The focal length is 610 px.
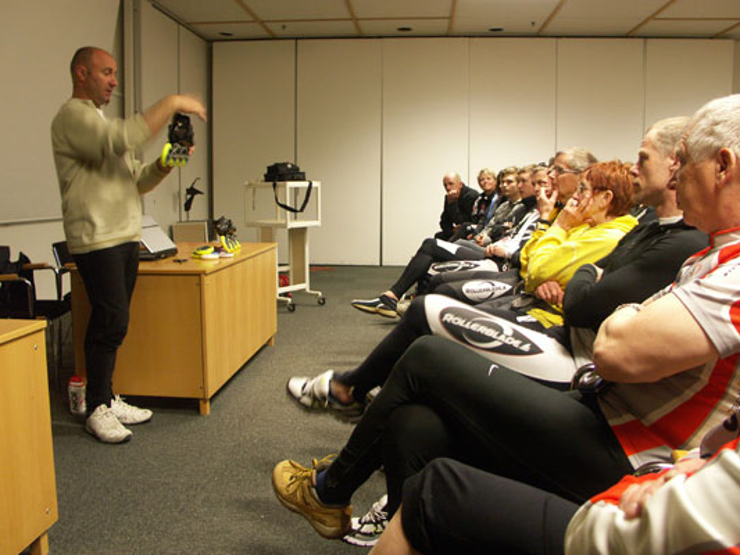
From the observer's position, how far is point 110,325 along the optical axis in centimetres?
229

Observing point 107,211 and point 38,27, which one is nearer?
point 107,211

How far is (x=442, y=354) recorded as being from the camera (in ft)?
4.14

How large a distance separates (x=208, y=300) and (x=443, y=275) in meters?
1.35

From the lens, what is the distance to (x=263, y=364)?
3337 millimetres

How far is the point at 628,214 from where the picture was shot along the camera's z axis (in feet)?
7.27

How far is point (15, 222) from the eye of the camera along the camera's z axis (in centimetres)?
410

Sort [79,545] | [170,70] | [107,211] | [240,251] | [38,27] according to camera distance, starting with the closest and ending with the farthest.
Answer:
[79,545], [107,211], [240,251], [38,27], [170,70]

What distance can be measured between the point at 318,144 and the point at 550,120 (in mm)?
2852

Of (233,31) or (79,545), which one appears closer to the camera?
(79,545)

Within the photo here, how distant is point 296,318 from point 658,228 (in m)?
3.24

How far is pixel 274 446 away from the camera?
2.27 meters

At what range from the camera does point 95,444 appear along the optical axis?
2.26 metres

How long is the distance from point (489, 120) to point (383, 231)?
187cm

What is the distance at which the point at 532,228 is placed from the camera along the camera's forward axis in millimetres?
3451

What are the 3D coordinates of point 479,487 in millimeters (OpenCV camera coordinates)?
(156, 299, 872)

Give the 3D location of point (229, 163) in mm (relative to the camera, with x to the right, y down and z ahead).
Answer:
(-1768, -1444, 7717)

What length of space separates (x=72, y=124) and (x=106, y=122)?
0.37 ft

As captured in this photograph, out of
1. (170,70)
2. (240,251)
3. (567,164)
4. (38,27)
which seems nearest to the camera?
(567,164)

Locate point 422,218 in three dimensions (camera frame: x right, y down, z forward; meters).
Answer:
(0.66, -0.74, 7.66)

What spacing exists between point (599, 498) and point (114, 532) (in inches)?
55.1

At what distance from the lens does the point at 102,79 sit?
90.7 inches

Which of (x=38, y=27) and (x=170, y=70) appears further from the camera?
(x=170, y=70)
